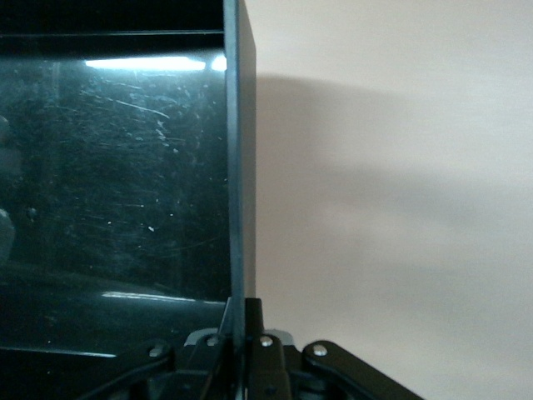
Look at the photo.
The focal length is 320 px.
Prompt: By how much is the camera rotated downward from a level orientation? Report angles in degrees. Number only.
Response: 75

